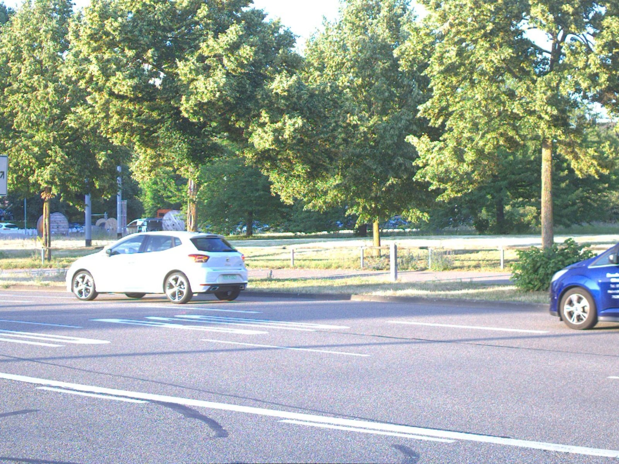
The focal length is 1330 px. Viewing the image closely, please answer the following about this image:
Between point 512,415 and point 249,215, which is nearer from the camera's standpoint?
point 512,415

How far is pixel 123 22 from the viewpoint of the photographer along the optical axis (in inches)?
1227

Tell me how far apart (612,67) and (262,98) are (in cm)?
1041

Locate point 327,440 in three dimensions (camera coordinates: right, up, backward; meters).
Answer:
(0.13, -1.47, -9.42)

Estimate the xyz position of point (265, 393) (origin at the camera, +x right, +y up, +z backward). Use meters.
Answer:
(-0.39, -1.44, -11.90)

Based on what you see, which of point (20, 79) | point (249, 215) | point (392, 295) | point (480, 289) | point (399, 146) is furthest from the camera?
point (249, 215)

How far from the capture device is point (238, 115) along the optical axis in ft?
114

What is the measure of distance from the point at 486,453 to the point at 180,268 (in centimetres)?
1758

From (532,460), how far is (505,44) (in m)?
18.3

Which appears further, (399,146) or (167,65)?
(399,146)

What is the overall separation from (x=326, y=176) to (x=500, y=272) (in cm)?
531

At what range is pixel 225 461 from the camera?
850 centimetres

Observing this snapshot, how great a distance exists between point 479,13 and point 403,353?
1065 cm

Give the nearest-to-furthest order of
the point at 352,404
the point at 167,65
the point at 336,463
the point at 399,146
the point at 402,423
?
the point at 336,463 < the point at 402,423 < the point at 352,404 < the point at 167,65 < the point at 399,146

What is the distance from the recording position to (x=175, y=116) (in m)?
33.9

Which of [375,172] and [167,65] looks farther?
[375,172]

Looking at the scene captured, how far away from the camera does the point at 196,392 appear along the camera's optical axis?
39.1 feet

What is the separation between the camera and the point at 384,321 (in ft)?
70.1

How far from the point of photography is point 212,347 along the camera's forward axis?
1652 cm

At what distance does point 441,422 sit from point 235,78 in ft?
71.6

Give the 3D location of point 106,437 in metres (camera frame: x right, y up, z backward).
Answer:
(-1.45, -1.46, -9.45)

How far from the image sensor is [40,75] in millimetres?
43491

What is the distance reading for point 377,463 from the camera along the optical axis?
28.0 ft
